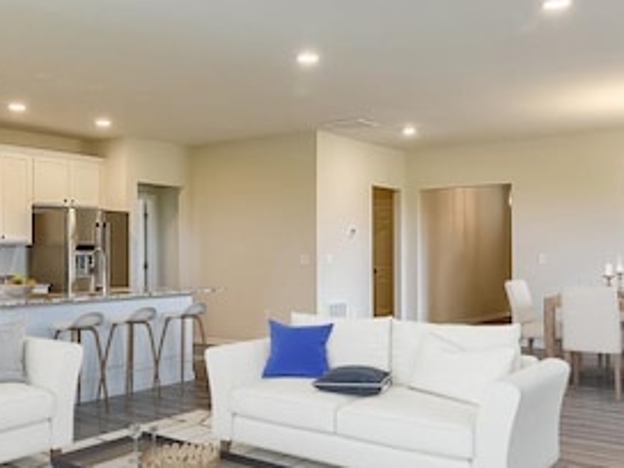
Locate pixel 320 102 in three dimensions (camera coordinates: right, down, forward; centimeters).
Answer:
(7, -127, 672)

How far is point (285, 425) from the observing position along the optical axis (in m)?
4.03

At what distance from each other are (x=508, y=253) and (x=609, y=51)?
7810 millimetres

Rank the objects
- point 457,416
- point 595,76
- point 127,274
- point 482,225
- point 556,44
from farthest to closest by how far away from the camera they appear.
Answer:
1. point 482,225
2. point 127,274
3. point 595,76
4. point 556,44
5. point 457,416

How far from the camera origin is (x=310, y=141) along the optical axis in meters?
8.24

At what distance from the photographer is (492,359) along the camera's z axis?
3744 millimetres

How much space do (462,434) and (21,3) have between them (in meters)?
3.32

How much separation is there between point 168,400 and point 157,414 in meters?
0.47

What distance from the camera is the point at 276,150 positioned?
856cm

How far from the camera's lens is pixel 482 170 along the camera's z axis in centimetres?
938

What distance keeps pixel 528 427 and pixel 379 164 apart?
6.32 metres

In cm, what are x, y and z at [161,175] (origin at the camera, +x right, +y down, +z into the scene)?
(-195, -76, 898)

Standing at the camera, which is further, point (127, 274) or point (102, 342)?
point (127, 274)

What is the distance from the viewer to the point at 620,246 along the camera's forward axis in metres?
8.32

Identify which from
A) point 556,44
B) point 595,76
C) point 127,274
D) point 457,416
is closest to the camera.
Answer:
point 457,416

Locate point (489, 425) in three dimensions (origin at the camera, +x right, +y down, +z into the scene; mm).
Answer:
(802, 868, 3289)

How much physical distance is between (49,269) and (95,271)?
518mm

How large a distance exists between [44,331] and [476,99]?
14.1 ft

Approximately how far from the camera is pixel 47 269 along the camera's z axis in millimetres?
7754

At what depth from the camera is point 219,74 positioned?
5611mm

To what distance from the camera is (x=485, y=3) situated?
4.04 m

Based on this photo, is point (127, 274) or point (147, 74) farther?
point (127, 274)
